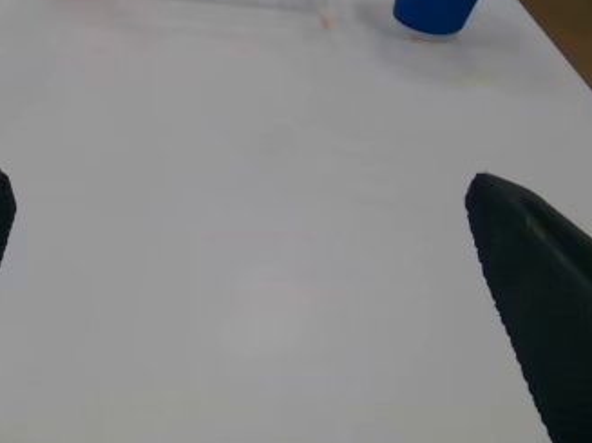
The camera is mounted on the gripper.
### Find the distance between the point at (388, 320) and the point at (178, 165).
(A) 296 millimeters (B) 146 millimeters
B

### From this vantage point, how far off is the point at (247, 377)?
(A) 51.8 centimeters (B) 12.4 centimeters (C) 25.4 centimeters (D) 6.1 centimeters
C

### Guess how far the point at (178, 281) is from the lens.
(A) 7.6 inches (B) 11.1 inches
B

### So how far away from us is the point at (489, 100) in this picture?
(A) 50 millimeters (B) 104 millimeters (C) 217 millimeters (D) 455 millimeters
D

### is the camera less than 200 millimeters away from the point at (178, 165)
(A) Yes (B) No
B

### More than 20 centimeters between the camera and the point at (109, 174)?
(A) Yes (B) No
A

